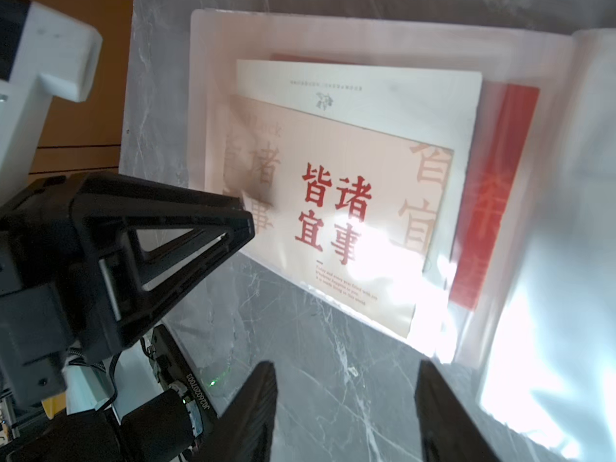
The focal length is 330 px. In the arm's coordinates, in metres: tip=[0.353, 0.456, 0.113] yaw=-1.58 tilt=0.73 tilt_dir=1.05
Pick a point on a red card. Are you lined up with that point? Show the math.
Red card: pixel (494, 211)
Spot straight below the gripper: (446, 288)
Error right in the picture ≈ 0.019 m
Error up in the picture ≈ 0.037 m
Picture right, in the arm's axes = (cos(yaw), sin(yaw)) = (cos(-1.58), sin(-1.58)) = (-0.009, -1.000)
Picture up, in the arm's axes = (-sin(yaw), cos(yaw)) = (1.000, -0.009)
Move = error right * picture right + error up * picture up = 0.019 * (-0.009, -1.000) + 0.037 * (1.000, -0.009) = (0.037, -0.019) m
New position = tip + move = (0.353, 0.456) + (0.037, -0.019) = (0.390, 0.437) m
Distance to move = sqrt(0.037^2 + (-0.019)^2) = 0.042 m
Lined up (within 0.02 m)? 0.042 >= 0.02, so no
